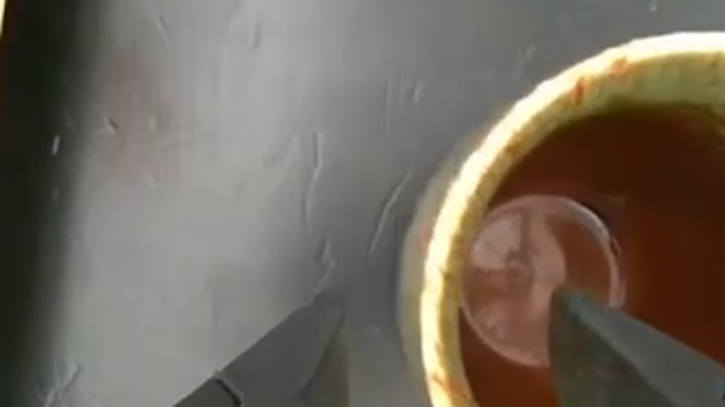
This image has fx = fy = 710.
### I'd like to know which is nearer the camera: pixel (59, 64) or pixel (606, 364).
Pixel (606, 364).

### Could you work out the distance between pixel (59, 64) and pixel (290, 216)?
0.085 m.

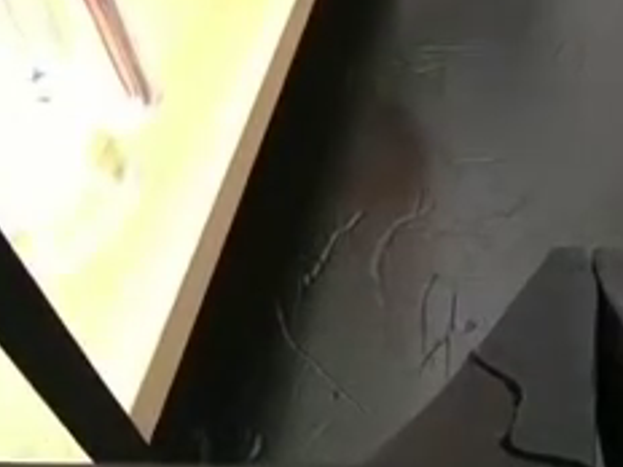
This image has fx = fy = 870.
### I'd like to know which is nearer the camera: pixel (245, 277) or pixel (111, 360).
Pixel (111, 360).

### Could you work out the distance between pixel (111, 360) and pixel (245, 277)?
0.070 m.

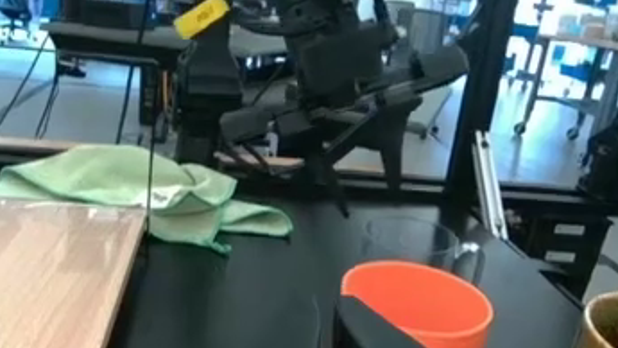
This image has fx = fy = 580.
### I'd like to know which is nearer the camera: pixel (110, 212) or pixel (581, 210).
Pixel (110, 212).

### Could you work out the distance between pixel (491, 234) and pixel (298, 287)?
0.296 m.

